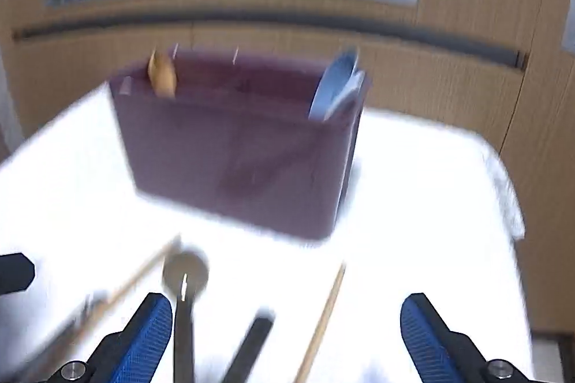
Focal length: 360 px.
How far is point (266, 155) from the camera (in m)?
0.218
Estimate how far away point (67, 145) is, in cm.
36.0
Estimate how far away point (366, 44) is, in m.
0.392
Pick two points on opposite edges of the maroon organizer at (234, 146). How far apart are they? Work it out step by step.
Physical size: about 12.7 cm
Edges: (211, 211), (244, 54)
Size in the image = sqrt((244 - 211)^2 + (211 - 54)^2) = 160 px
